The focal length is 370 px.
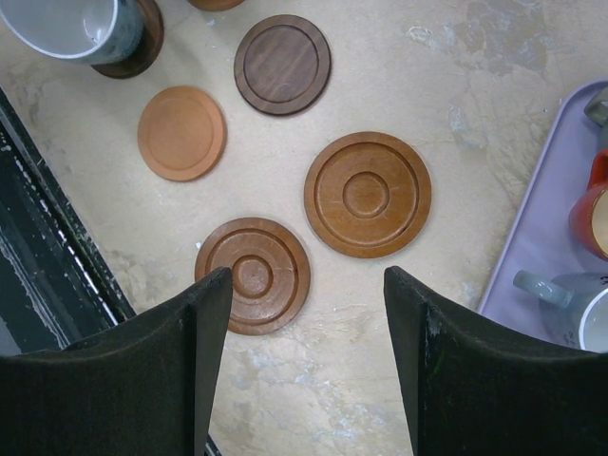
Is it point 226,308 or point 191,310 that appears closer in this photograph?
point 191,310

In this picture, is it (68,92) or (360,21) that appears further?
(68,92)

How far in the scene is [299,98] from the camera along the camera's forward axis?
33.4 cm

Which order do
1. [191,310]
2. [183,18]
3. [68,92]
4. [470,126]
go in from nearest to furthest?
[191,310], [470,126], [183,18], [68,92]

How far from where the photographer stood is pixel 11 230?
0.391m

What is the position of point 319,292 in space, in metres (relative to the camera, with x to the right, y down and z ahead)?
(0.009, 0.054, 0.344)

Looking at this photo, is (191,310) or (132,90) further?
(132,90)

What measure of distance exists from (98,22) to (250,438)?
1.417 feet

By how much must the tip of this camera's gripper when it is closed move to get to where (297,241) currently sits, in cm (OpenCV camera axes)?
(-1.0, -0.8, 18.9)

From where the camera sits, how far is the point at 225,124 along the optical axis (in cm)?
35.2

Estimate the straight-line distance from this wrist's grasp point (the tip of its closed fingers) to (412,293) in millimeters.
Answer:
50

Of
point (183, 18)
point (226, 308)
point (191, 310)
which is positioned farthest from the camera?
point (183, 18)

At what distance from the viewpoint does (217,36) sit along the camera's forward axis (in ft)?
1.149

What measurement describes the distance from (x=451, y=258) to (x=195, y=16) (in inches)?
12.92

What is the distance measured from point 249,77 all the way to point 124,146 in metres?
0.145

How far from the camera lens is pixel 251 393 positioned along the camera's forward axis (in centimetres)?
35.9

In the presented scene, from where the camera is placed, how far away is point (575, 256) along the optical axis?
0.994 ft

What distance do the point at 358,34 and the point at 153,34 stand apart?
196mm

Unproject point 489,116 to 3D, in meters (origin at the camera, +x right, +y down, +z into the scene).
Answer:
(0.152, -0.099, 0.313)

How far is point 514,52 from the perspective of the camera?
308 millimetres

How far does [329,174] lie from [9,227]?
0.345m

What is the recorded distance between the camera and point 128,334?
8.1cm

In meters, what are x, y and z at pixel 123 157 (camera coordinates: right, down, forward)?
(-0.187, -0.076, 0.372)

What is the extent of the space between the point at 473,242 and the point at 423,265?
4.7 centimetres

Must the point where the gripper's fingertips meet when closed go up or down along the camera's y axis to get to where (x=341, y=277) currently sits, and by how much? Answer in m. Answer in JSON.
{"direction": "down", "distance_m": 0.025}

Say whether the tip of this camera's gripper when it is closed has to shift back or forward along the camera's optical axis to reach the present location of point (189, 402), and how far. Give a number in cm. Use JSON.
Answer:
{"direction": "back", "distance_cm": 5.3}

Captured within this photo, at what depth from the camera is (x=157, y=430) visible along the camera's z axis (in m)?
0.077
